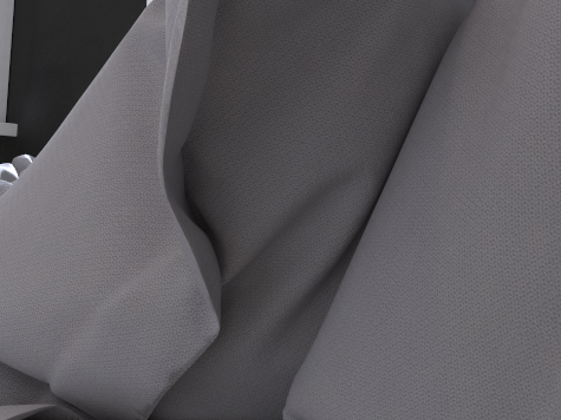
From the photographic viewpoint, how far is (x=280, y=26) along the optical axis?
60 centimetres

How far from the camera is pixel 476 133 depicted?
545 millimetres

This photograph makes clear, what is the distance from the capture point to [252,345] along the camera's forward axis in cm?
66

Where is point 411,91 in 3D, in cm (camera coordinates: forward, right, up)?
(62, 8, 7)

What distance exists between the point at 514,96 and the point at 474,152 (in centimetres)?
4

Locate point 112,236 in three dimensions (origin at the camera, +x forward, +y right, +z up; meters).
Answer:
(0.68, -0.11, -0.02)

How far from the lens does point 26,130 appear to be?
5697mm

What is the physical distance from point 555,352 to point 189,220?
22 cm

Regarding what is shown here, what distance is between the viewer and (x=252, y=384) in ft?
2.23

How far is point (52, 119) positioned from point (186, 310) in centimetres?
513

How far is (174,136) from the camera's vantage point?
56cm

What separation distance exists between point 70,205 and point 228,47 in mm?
182

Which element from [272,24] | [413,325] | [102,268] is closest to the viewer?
[413,325]

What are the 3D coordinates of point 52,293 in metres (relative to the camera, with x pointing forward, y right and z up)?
(0.69, -0.15, -0.05)

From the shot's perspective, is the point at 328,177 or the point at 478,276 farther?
the point at 328,177

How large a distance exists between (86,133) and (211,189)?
147 mm

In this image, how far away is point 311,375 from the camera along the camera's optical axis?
0.62 meters

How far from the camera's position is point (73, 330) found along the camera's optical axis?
682 mm

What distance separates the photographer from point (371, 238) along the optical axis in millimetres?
604

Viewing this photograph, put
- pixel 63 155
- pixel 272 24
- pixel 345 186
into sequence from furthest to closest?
1. pixel 63 155
2. pixel 345 186
3. pixel 272 24

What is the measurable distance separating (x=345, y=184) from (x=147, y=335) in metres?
0.15

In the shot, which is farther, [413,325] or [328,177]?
[328,177]
